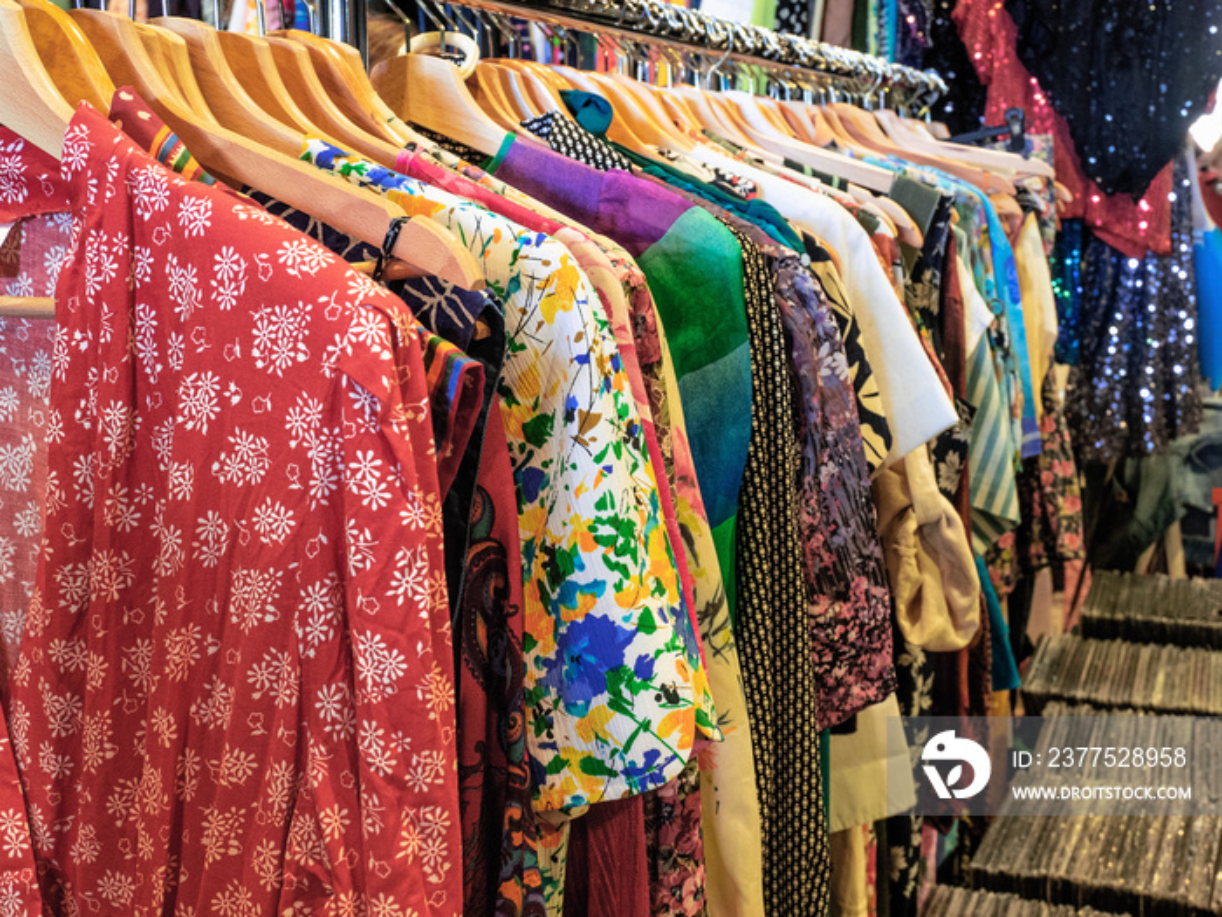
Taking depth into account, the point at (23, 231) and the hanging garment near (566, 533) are 452 mm apart.
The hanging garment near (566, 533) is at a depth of 1185 mm.
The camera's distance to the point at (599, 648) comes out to 1177 mm.
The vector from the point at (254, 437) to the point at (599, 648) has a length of 280 mm.
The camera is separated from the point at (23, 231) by 1219 mm.
